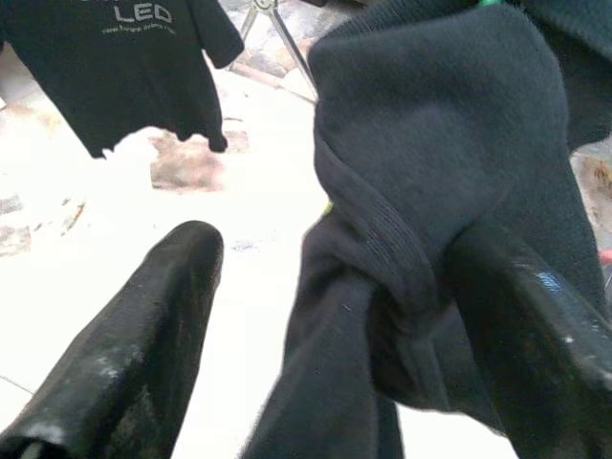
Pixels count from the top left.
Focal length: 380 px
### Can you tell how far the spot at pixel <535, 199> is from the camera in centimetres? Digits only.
10

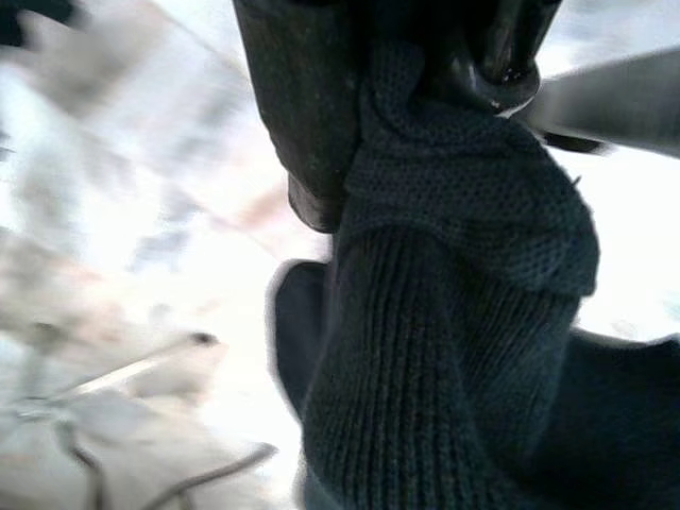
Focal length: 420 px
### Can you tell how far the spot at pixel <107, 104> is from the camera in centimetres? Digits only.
87

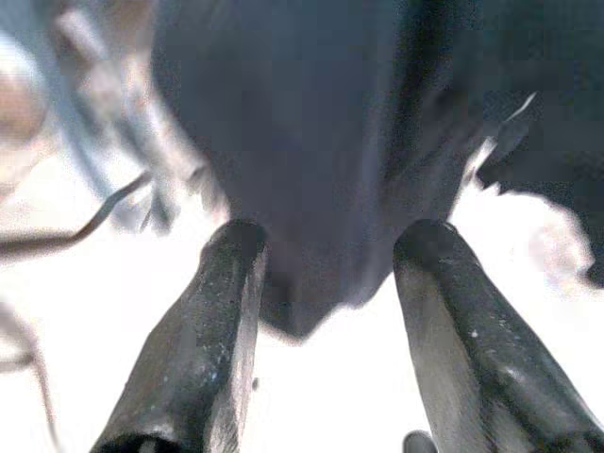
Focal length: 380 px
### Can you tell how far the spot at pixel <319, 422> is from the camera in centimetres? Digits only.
63

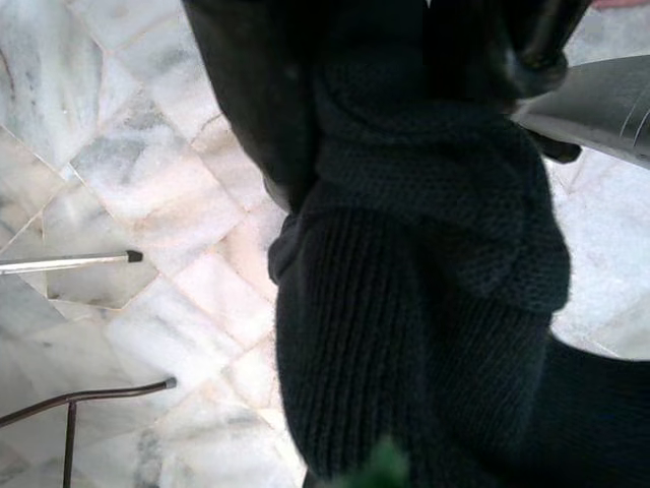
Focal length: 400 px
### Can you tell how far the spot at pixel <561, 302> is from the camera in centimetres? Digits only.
6

